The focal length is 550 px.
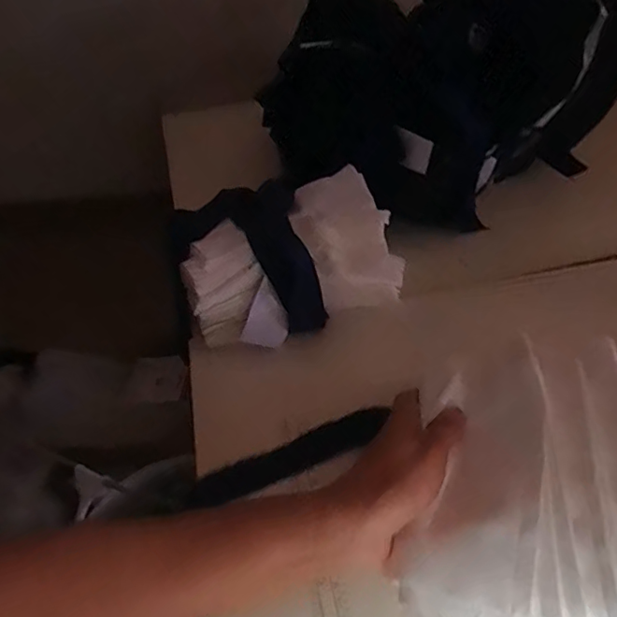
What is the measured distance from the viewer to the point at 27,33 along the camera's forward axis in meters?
0.59

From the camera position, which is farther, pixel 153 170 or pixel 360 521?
pixel 153 170

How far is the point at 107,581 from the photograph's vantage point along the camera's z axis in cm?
27.2

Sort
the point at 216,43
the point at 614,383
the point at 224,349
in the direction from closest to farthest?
the point at 614,383
the point at 224,349
the point at 216,43

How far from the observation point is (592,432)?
0.31m

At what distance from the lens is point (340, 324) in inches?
19.22

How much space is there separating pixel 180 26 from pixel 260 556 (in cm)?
78.4

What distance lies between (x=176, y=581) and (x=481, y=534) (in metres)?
0.16

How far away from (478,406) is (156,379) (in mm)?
909

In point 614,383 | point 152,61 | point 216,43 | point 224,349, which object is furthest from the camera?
point 216,43

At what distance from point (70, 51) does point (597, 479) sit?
715 millimetres

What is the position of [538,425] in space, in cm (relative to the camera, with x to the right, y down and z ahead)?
(13.3, 6.8, 32.1)

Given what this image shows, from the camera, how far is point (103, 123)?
85.0 cm

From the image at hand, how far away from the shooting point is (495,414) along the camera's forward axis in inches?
13.67

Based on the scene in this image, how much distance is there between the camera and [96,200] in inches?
38.60

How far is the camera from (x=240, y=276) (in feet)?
1.48

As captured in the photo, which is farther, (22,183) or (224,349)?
(22,183)

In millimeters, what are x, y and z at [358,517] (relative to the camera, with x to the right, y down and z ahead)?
(27, 112, 295)

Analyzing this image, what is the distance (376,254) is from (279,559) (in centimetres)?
26.2

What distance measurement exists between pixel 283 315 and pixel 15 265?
30.76 inches

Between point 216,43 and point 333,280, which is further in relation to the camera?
point 216,43

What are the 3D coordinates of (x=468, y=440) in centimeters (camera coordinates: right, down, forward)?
(10.2, 8.4, 35.0)

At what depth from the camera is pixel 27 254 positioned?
1.03 meters
